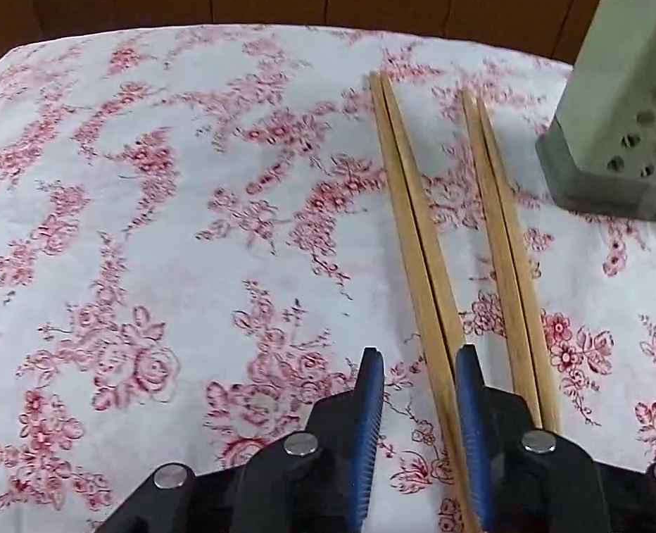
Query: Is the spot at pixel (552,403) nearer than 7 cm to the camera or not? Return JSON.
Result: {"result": false}
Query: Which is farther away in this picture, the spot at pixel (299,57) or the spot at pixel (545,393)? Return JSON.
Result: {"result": "spot at pixel (299,57)"}
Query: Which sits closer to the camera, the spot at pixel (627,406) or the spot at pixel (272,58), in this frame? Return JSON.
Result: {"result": "spot at pixel (627,406)"}
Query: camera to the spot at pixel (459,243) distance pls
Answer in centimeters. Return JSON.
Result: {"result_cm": 16.7}
